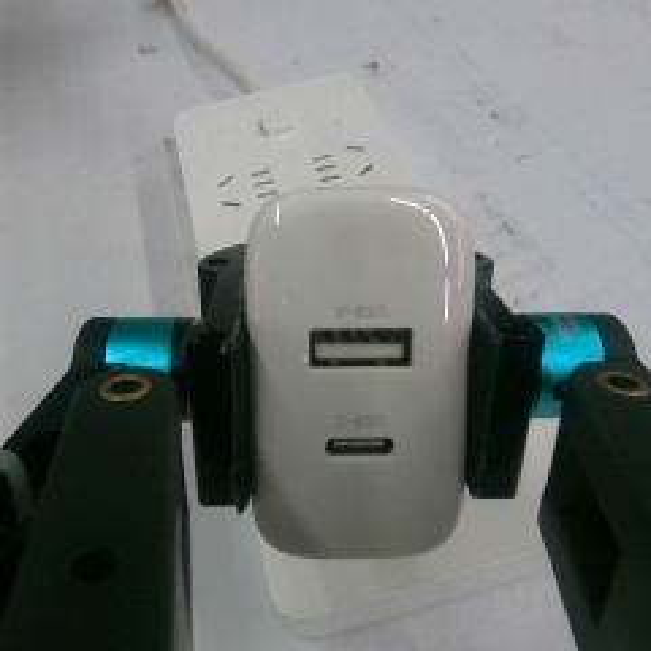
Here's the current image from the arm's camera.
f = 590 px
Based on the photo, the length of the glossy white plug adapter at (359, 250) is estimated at 60 millimeters.
